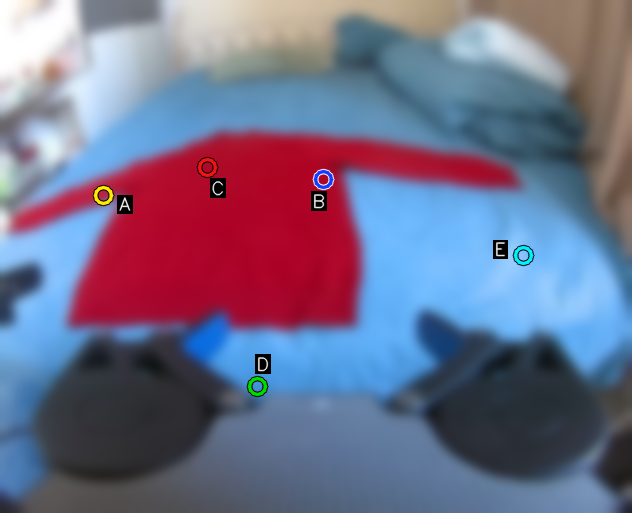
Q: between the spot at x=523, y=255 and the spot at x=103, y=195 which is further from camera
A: The spot at x=103, y=195.
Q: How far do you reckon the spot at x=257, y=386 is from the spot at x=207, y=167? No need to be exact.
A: ~478 mm.
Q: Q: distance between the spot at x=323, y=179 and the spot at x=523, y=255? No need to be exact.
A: ~374 mm.
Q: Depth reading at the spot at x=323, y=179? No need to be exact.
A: ~522 mm.
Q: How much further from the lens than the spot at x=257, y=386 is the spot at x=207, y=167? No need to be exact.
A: ~312 mm.
